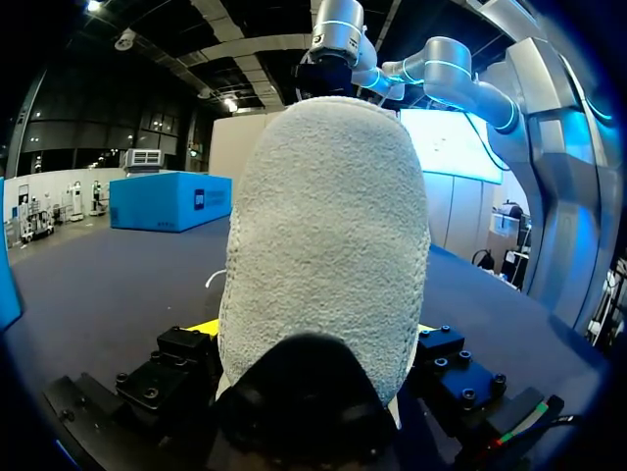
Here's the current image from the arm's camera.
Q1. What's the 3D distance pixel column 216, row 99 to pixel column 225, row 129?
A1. 3.95 meters

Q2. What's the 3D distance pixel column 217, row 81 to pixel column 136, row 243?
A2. 6.11 meters

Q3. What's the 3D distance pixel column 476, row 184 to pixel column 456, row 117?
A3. 0.98 meters

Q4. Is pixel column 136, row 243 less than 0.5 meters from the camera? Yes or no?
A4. Yes

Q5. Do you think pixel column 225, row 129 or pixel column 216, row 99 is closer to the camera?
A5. Pixel column 225, row 129

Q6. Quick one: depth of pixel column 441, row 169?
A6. 1.56 meters

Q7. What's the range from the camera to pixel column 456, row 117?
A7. 1.33 meters

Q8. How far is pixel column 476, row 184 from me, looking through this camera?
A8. 1.88 meters

